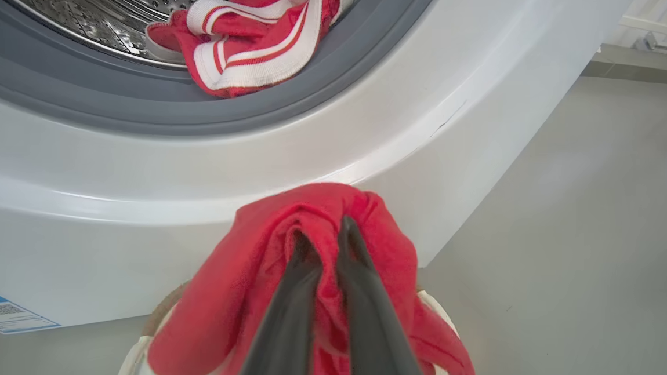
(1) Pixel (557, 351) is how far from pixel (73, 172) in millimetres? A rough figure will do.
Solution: 667
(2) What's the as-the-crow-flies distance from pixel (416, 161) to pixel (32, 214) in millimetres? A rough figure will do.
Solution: 299
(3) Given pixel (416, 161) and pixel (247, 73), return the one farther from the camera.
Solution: pixel (416, 161)
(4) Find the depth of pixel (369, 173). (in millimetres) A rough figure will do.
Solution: 247
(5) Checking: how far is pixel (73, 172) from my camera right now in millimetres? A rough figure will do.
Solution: 199
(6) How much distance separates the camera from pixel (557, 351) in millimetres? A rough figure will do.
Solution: 434
